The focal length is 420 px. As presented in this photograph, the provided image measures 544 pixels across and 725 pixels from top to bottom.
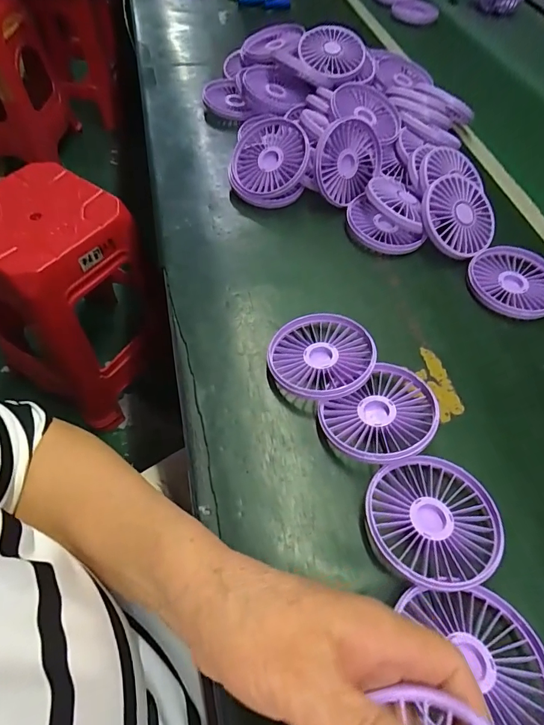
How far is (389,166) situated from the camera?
517mm

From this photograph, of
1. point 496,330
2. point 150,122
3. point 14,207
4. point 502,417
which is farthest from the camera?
point 14,207

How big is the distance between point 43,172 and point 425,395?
0.842 meters

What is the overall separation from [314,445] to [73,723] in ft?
0.698

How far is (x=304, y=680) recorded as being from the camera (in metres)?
0.145

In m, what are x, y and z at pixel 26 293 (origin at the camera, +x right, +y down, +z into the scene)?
(-0.451, -0.127, 0.779)

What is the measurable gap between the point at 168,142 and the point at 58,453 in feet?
1.407

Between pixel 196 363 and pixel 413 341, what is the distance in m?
0.197

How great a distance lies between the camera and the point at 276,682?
145 millimetres

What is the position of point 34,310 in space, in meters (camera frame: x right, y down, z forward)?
(-0.475, -0.104, 0.847)

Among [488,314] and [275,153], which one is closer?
[488,314]

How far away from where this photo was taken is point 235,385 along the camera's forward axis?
352 millimetres

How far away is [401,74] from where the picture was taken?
62.2 cm

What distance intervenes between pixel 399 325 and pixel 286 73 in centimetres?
39.8

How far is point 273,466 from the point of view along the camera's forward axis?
319 mm

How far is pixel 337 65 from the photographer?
570mm

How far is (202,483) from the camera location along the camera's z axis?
311 mm

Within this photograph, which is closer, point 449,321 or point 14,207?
point 449,321

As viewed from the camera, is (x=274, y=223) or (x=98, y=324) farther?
(x=98, y=324)

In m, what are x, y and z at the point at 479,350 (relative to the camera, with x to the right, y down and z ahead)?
(0.188, -0.011, 0.384)

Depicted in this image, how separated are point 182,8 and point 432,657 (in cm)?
104.4

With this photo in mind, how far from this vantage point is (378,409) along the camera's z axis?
0.332 m

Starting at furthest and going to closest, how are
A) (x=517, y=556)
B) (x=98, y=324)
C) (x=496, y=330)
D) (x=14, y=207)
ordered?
(x=98, y=324)
(x=14, y=207)
(x=496, y=330)
(x=517, y=556)
